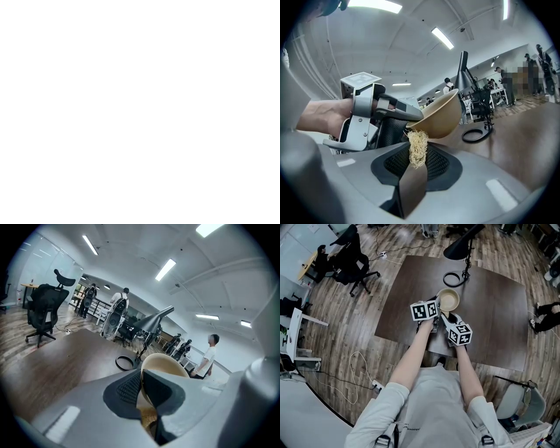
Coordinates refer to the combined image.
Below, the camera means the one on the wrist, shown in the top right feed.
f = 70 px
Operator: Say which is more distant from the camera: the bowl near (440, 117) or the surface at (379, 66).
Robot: I think the surface at (379, 66).
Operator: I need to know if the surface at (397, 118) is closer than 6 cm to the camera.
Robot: no
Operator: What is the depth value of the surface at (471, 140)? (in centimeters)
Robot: Somewhere near 28.1 cm.
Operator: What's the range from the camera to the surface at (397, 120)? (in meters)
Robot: The surface at (397, 120) sits about 0.137 m away.
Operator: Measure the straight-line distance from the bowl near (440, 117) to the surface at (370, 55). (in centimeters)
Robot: Somewhere around 354.4 cm.
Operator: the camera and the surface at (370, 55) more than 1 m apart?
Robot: yes
